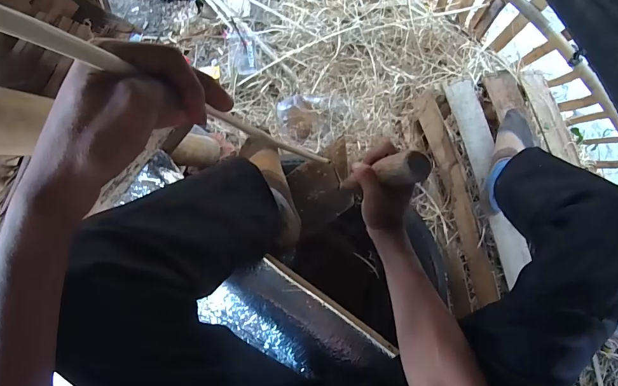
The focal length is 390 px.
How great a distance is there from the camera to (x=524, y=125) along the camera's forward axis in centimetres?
74.9

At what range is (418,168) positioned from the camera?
35.8 cm

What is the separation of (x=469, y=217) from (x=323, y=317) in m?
0.425

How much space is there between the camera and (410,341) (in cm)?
39.2

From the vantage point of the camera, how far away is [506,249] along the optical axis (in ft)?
2.387

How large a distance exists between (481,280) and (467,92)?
0.408 meters

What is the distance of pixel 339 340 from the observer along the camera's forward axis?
1.735ft

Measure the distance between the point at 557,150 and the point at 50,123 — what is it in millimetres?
960

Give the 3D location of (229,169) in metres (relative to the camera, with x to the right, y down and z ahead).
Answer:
(-0.102, -0.032, 0.499)

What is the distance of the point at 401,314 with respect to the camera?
1.357 feet

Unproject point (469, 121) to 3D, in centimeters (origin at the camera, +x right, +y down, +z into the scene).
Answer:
(34.9, -15.9, 78.7)

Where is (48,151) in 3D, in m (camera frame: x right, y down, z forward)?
(-0.127, -0.024, 0.161)

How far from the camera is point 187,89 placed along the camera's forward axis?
203mm

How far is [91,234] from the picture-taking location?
268mm

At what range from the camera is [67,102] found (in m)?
0.164
